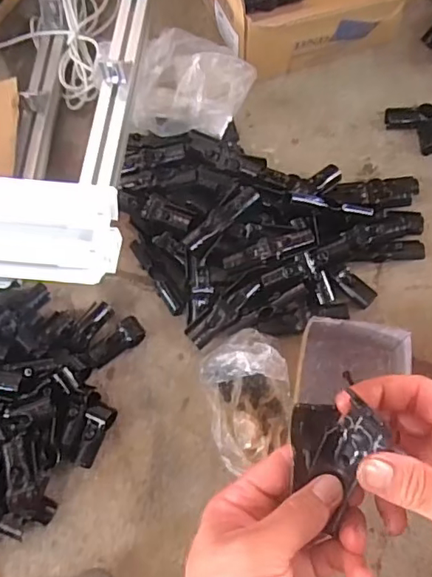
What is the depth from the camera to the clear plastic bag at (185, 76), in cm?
87.0
